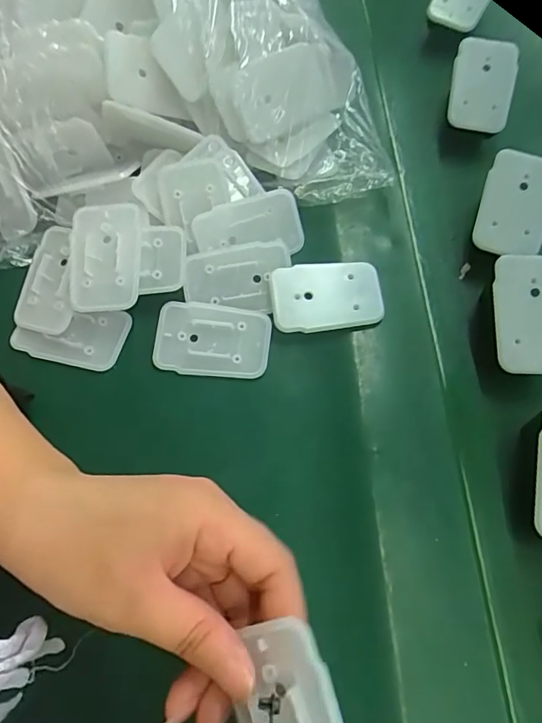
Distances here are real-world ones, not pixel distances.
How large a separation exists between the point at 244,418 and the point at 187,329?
65mm

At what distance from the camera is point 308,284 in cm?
30.2

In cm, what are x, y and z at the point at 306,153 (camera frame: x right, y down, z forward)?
(2.3, -13.6, 32.3)

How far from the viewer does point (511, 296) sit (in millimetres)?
277

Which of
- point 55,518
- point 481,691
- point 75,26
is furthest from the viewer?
point 75,26

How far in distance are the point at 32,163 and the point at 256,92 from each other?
146mm

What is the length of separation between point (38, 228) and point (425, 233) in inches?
10.20

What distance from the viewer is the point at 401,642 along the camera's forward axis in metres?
0.244

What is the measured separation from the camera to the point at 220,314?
0.304 m

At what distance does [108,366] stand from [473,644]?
0.250 m

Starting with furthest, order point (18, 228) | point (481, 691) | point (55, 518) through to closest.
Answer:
point (18, 228), point (481, 691), point (55, 518)

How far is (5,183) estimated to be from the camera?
1.027ft

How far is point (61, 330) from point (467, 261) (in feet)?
0.860

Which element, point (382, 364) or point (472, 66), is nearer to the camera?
point (382, 364)

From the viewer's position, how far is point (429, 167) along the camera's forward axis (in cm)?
35.5

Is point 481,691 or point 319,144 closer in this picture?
point 481,691

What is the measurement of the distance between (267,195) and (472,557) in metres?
0.237

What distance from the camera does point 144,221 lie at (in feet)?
1.021

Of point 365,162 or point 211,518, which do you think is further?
point 365,162

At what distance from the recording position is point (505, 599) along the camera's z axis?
0.837ft

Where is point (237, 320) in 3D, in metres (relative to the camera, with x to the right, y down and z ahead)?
(-0.020, -0.025, 0.302)

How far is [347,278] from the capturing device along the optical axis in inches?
11.98

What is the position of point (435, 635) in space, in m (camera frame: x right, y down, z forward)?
(0.082, 0.136, 0.245)
